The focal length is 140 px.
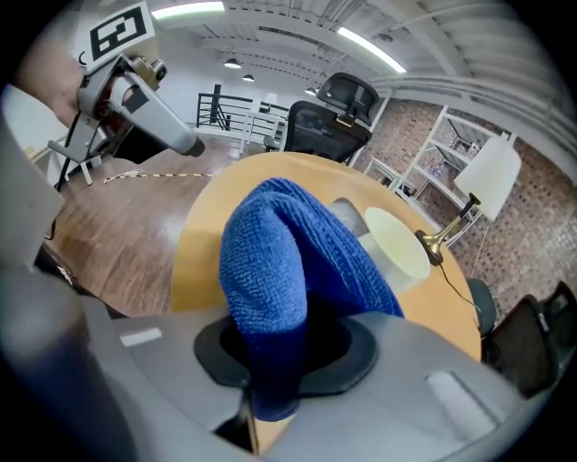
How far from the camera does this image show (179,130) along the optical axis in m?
0.086

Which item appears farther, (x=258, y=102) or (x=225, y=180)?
(x=258, y=102)

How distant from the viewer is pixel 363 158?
3.072m

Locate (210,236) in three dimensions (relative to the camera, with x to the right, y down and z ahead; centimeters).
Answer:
(-9.4, 0.7, 15.3)

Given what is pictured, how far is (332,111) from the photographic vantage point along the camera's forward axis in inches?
20.10

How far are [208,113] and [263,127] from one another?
66.37 inches

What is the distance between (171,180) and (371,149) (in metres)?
4.053

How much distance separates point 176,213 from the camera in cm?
109.1

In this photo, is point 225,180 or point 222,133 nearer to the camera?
point 225,180

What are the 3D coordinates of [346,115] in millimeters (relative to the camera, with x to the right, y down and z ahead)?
(275, -546, 504)

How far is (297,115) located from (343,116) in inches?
8.98

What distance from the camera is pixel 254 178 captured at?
27.3cm

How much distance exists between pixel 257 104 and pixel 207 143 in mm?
1285

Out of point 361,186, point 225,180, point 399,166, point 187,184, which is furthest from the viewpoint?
point 399,166

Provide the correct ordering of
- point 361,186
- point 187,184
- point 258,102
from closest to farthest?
point 361,186
point 187,184
point 258,102

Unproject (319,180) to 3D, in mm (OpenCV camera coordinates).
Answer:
(91, -145, 375)

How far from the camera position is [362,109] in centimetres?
48.6

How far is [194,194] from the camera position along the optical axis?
4.304ft

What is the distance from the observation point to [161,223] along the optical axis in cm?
97.6

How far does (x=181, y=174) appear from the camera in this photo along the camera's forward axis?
56.79 inches

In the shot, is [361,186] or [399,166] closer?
[361,186]

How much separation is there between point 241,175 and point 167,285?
93.2 centimetres

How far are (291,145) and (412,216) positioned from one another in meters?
0.752
